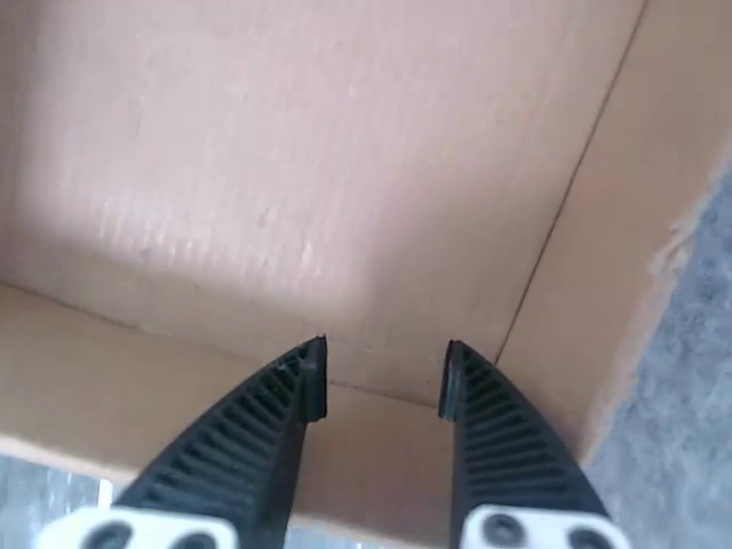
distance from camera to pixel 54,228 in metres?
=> 0.146 metres.
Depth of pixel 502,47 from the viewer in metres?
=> 0.132 metres.
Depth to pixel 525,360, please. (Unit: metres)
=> 0.136 metres.
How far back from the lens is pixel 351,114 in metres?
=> 0.136 metres.
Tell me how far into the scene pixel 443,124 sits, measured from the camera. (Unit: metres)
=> 0.137 metres.
